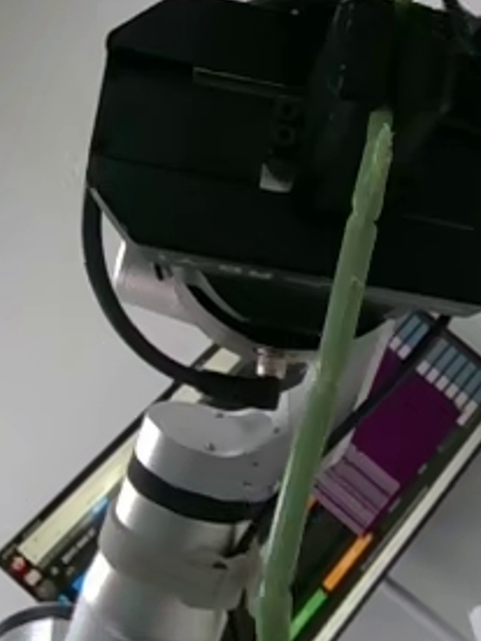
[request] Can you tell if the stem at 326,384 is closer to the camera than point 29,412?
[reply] yes
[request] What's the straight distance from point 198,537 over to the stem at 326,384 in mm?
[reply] 271 mm
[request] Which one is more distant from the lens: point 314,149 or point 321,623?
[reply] point 321,623
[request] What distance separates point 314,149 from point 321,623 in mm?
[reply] 1923 mm
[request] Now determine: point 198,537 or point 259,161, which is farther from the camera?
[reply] point 198,537
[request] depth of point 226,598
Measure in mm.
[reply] 416 mm
